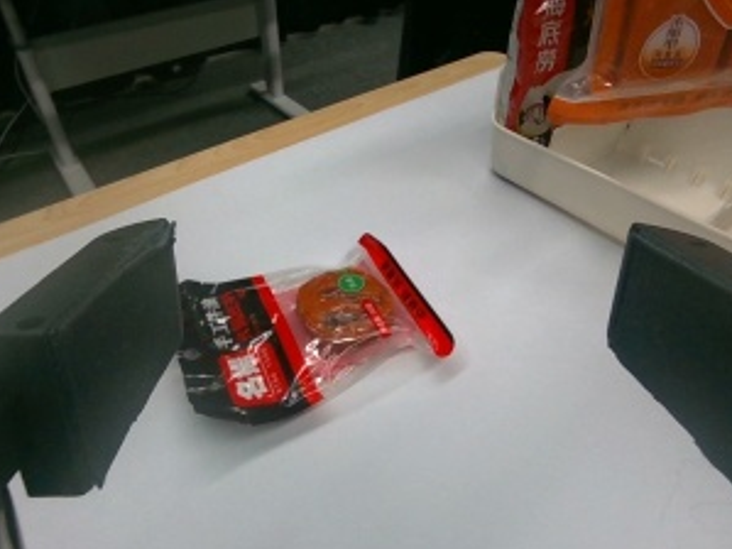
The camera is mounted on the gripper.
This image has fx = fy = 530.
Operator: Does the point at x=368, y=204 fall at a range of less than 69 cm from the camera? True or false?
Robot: true
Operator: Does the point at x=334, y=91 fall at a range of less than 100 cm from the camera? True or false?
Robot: false
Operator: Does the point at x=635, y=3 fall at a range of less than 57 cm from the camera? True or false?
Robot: true
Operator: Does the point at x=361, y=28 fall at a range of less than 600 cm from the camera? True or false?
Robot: true
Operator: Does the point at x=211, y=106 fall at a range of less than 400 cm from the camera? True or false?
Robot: true
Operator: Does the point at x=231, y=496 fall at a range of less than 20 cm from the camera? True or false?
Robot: false
